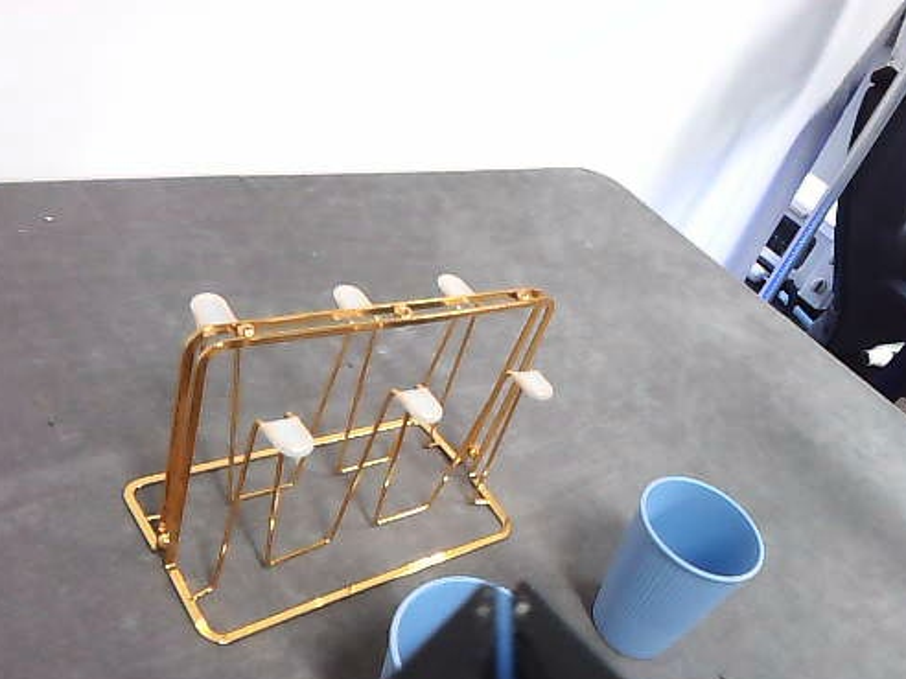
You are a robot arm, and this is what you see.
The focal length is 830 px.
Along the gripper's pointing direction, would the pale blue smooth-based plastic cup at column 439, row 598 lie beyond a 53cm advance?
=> No
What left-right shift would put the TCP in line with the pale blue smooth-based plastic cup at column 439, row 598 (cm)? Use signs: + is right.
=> -3.2
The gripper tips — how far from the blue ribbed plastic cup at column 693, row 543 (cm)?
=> 44.4
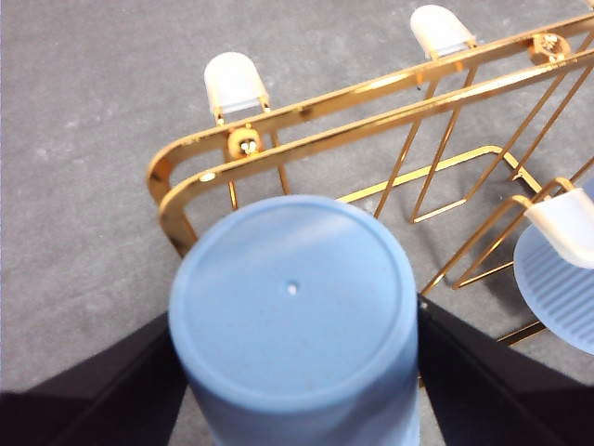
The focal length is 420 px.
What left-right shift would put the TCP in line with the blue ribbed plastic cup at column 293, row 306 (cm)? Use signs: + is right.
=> -0.2
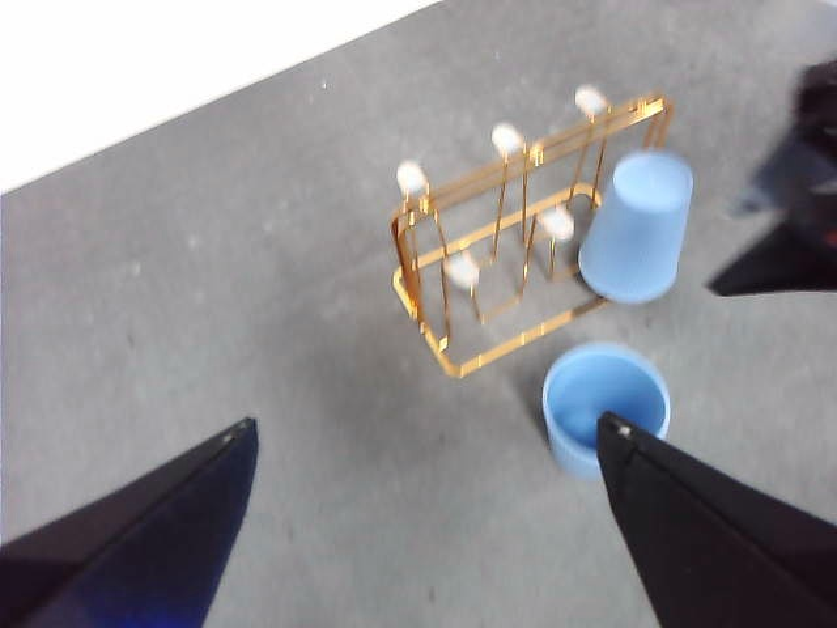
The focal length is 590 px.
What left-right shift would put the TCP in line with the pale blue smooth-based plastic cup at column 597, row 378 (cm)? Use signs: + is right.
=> 12.8
